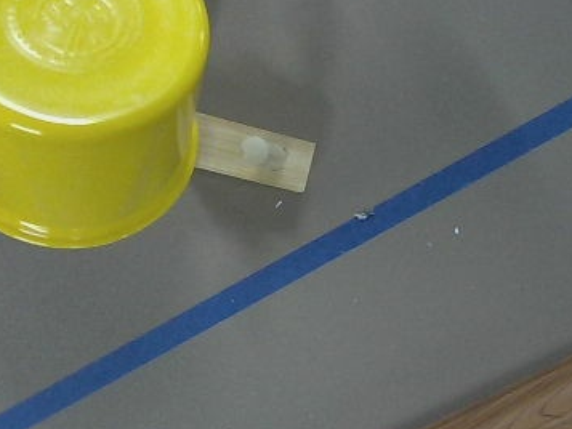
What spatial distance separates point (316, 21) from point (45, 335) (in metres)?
0.155

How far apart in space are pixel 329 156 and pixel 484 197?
2.36 inches

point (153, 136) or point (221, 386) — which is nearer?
point (153, 136)

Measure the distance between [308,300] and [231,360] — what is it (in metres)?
0.036

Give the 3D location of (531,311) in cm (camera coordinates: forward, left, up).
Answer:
(27.0, -9.0, -3.6)

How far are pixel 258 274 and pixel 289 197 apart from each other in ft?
0.101

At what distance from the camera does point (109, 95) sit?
0.177 metres

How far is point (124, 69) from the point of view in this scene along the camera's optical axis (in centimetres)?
17.9

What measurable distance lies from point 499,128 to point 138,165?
13.9cm

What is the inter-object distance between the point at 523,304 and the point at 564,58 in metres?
0.093

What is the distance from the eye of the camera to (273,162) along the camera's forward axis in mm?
252

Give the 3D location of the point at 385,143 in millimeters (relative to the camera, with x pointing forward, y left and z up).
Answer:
(275, -37, 27)

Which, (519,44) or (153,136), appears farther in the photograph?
(519,44)

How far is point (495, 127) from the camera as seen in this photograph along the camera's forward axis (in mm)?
271

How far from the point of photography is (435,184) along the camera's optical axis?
0.273 metres

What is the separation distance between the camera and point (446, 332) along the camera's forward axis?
27.3cm

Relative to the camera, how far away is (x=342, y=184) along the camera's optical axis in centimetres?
27.7

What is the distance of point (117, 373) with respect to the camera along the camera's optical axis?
0.286 m

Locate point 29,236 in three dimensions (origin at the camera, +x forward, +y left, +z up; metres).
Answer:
(0.223, 0.074, -0.006)

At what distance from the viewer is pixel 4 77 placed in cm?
17.3
